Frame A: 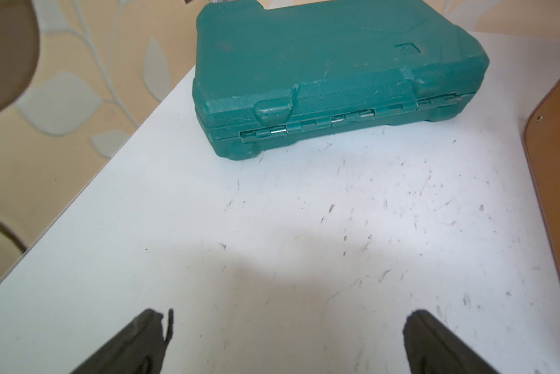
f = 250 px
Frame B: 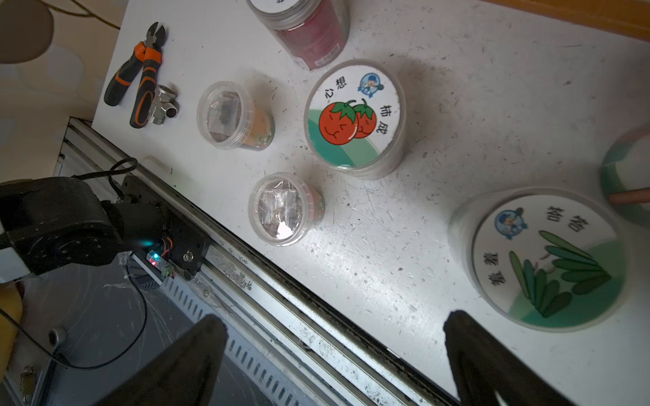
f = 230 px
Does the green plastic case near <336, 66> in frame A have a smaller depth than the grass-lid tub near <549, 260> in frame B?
no
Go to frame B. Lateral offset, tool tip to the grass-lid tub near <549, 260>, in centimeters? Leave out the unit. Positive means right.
+13.2
